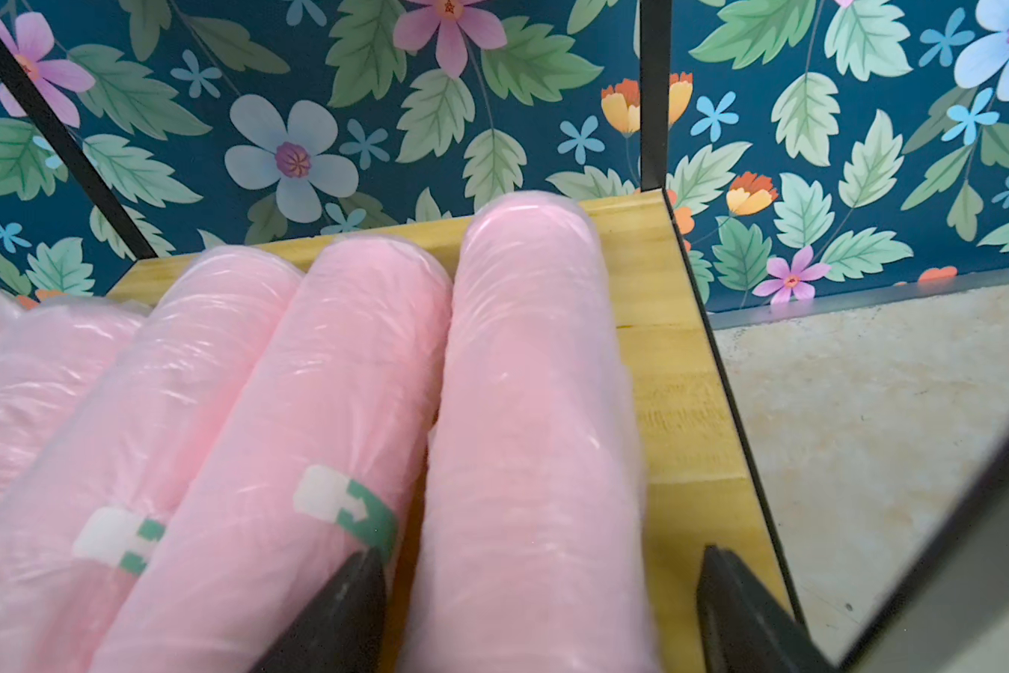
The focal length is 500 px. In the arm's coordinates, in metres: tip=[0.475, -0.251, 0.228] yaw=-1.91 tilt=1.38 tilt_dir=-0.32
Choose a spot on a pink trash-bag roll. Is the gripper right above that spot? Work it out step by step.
Pink trash-bag roll: at (530, 638)
Spot straight below the gripper: (549, 574)
Error right in the picture ~ -0.001 m
Error up in the picture ~ -0.014 m
Picture right, in the arm's axes = (cos(yaw), sin(yaw)) = (cos(-1.91), sin(-1.91)) = (-0.333, -0.943)
Picture up, in the arm's axes = (-sin(yaw), cos(yaw)) = (0.943, -0.333)
Move = error right * picture right + error up * picture up = -0.001 * (-0.333, -0.943) + (-0.014) * (0.943, -0.333) = (-0.013, 0.006) m
Goal = tip + move = (0.475, -0.251) + (-0.013, 0.006) = (0.462, -0.245) m
Length of the move = sqrt((-0.013)**2 + 0.006**2) = 0.014 m
Lined up (within 0.02 m)? 0.014 < 0.02, so yes
